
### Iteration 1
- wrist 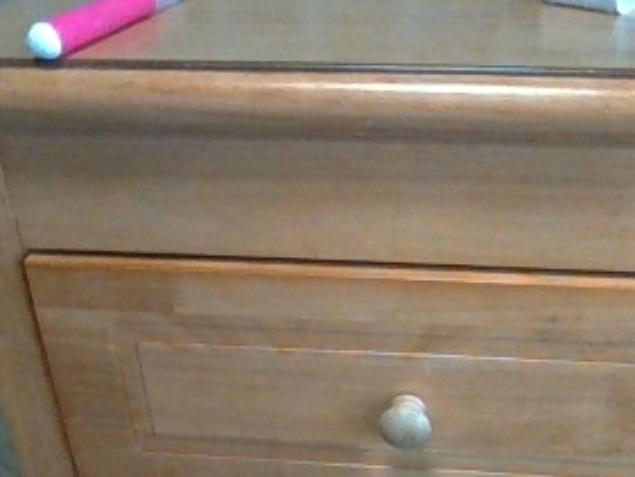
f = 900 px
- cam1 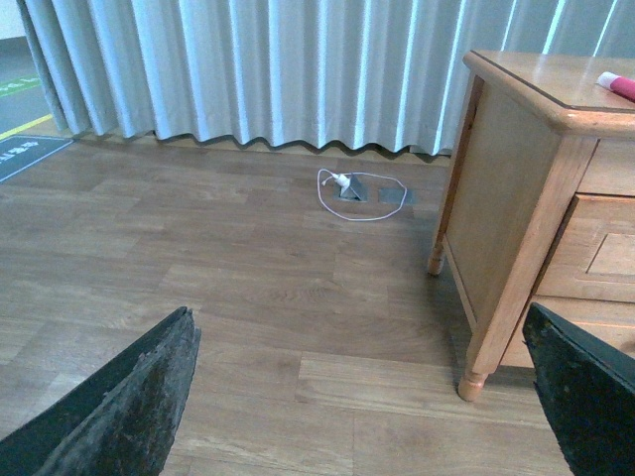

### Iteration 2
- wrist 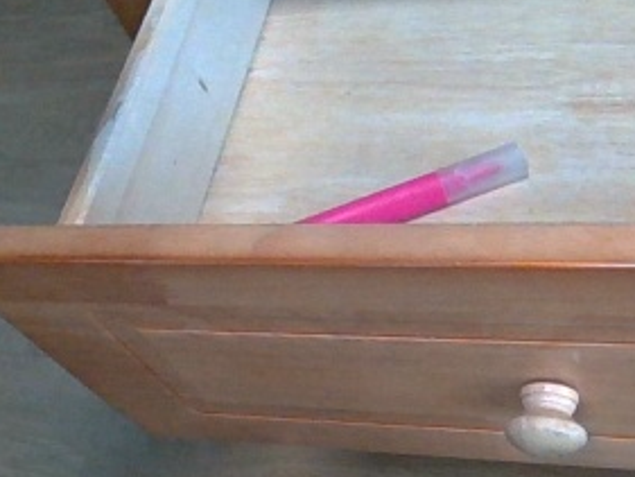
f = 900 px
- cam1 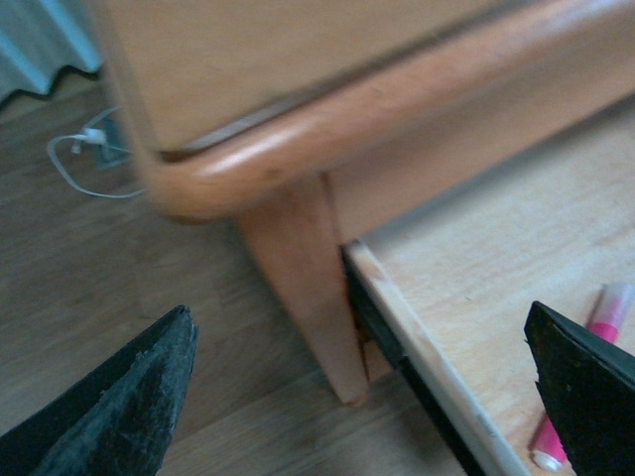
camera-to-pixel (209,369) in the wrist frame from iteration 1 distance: 46.0 cm
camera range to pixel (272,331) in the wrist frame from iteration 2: 28.3 cm
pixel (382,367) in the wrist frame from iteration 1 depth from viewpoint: 44.1 cm
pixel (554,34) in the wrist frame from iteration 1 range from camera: 41.5 cm
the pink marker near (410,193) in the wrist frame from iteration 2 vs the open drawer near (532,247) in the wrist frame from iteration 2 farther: the pink marker
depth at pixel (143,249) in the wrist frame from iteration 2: 26.3 cm
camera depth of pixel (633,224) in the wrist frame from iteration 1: 38.7 cm
